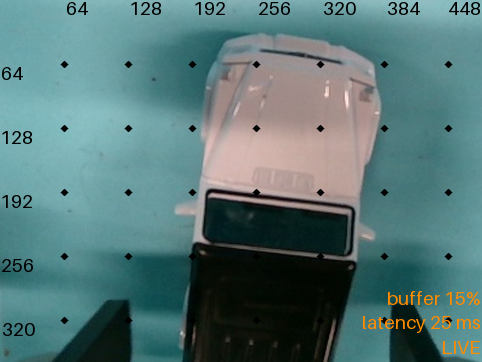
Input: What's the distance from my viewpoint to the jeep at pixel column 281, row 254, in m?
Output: approximately 0.118 m
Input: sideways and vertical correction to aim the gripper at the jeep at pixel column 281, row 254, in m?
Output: right 0.007 m, up 0.038 m
